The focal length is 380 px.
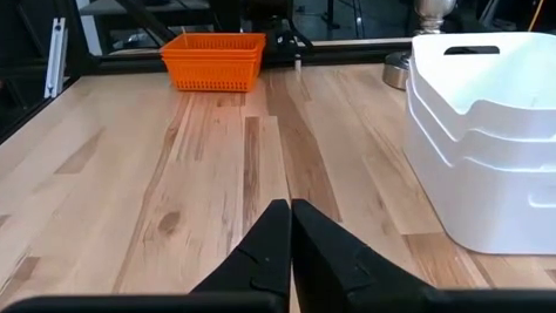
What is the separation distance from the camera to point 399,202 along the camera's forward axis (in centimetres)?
36.2

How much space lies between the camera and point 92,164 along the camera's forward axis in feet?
1.38

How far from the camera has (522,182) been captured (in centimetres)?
26.2

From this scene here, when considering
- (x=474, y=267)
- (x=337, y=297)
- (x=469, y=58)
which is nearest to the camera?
(x=337, y=297)

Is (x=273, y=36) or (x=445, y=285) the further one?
(x=273, y=36)

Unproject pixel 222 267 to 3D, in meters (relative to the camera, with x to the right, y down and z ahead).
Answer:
(-0.010, 0.019, 0.066)

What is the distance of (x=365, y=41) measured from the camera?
83.6 centimetres

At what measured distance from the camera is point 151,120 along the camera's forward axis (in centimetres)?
52.7

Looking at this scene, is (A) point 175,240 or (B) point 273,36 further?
(B) point 273,36

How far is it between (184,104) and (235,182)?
23.1 cm

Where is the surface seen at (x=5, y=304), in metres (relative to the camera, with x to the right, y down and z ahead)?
(-0.194, 0.105, 0.257)

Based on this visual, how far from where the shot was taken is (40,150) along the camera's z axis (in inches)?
17.76

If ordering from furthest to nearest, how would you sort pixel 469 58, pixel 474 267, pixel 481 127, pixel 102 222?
1. pixel 469 58
2. pixel 102 222
3. pixel 474 267
4. pixel 481 127

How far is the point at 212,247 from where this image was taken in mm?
309

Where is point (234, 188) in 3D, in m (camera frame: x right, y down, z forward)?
(-0.045, 0.032, 0.381)

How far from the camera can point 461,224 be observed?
30.3 centimetres

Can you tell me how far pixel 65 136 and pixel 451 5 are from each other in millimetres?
579

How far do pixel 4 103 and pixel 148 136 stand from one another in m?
0.35

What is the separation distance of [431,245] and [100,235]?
27.6 centimetres

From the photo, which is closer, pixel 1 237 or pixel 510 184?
pixel 510 184

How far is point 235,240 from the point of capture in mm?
316

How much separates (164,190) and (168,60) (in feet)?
0.95

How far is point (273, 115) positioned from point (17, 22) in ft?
1.92
